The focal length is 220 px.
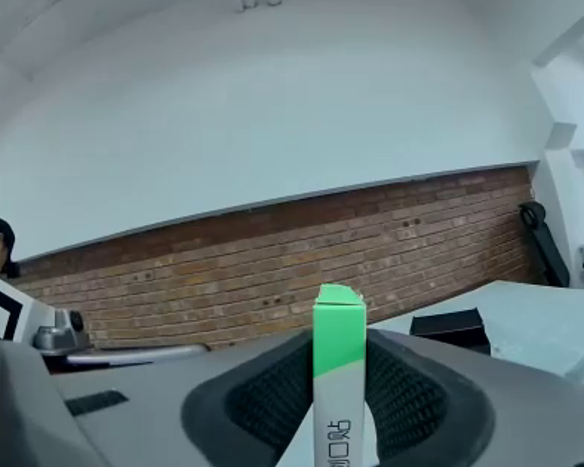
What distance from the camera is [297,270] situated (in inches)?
42.16

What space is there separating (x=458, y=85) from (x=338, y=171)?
39.66 inches

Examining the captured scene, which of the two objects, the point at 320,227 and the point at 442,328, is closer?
the point at 442,328

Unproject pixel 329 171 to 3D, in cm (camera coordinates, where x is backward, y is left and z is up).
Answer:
(-96.1, -16.2, 27.7)

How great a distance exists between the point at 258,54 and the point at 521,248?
199.4cm

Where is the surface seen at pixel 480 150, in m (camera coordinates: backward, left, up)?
(-0.921, -1.038, 0.468)

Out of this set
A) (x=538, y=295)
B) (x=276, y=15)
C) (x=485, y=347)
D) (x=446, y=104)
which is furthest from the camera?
(x=276, y=15)

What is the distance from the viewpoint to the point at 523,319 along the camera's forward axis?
486 millimetres

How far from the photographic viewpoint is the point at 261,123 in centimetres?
99.4

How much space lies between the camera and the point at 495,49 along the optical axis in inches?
37.58

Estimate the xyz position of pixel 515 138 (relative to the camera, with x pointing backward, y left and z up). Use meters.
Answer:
(-0.906, -1.384, 0.606)

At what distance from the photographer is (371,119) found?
970 mm

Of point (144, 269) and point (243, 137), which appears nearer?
point (243, 137)

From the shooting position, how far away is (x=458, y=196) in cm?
104.2

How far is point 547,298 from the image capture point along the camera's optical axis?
19.84 inches

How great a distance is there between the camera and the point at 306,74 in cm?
100.4

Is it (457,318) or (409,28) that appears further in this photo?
(409,28)

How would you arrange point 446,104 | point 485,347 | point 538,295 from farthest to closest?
point 446,104 → point 538,295 → point 485,347

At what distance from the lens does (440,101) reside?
3.141 feet

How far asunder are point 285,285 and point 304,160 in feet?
1.91

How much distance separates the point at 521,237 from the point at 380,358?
5.549ft

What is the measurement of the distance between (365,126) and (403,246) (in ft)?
2.09

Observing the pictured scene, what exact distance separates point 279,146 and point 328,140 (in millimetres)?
226
